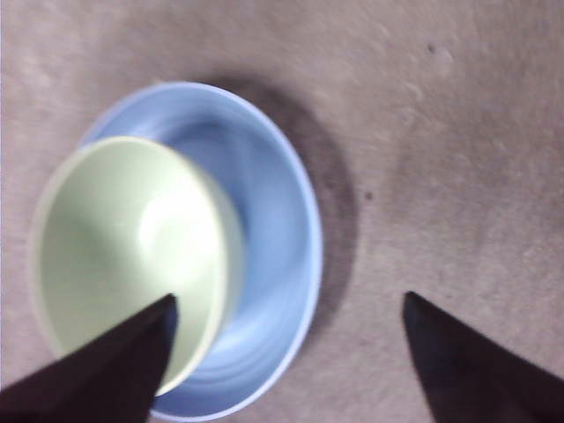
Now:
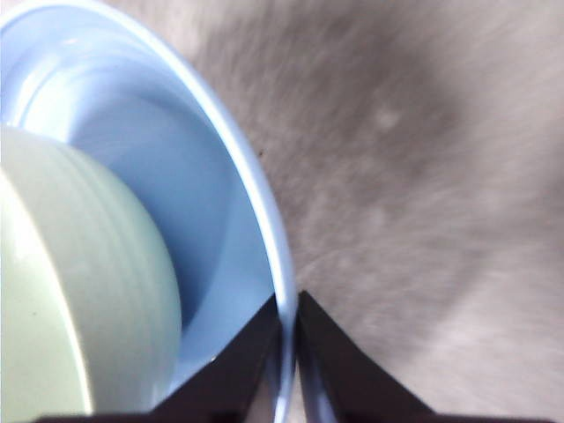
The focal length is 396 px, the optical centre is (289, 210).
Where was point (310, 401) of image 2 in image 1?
on the gripper
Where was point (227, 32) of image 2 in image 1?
[60, 65]
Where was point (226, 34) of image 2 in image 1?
[60, 66]
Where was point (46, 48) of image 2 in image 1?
out of view
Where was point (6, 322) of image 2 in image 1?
out of view
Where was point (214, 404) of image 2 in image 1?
on the gripper
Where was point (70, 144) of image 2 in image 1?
out of view
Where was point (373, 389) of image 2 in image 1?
on the gripper
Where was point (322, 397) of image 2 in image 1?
on the gripper
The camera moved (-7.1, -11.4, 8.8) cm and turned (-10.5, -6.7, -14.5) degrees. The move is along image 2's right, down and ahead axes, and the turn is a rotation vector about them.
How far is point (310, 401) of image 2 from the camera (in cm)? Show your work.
Same point in image 1: it moves with the camera, so can't triangulate
Depth by eye: about 10.0 cm
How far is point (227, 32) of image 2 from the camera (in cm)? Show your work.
Same point in image 1: (60, 65)
Lens distortion: small
Corrected for the turn = (60, 65) rotated by (10.5, 6.7, 14.5) degrees = (152, -64)
Disparity in y = -64 - 32 = -96 px
Pixels from centre = -64 - 210 = -274 px
Depth = (focal length * move down - pixels from centre * move ahead) / disparity = (396 * (-11.4) - (-274) * 8.8) / (-96) = (-4514.4 - (-2411.2)) / (-96) = -2103.2 / (-96) = 21.9 cm
